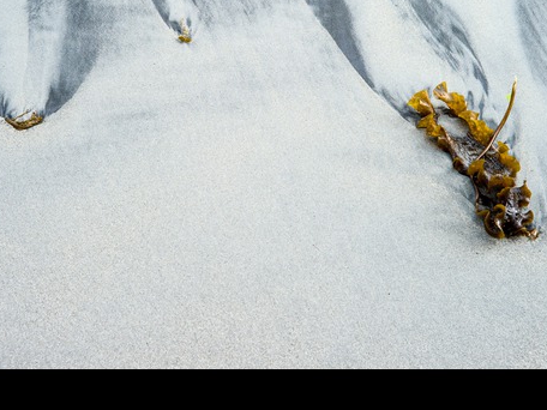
how wide the seaweed clump on sand near x=479, y=160 is? Reply in plain English. It measures about 15 centimeters.
Can you tell how far the seaweed clump on sand near x=479, y=160 is from the camera? Reply in plain English. 142 centimeters, roughly.
